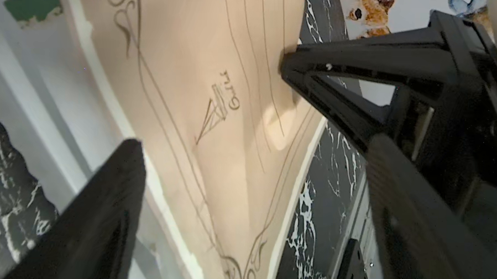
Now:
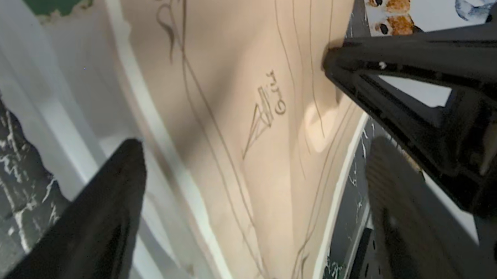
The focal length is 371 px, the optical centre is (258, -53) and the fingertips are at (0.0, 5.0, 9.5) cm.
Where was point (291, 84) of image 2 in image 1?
[245, 84]
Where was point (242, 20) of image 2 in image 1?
[194, 25]
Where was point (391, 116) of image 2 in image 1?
[339, 113]
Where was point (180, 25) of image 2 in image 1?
[135, 27]
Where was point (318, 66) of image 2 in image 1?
[275, 70]
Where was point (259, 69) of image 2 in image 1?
[212, 69]
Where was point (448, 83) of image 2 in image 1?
[382, 80]
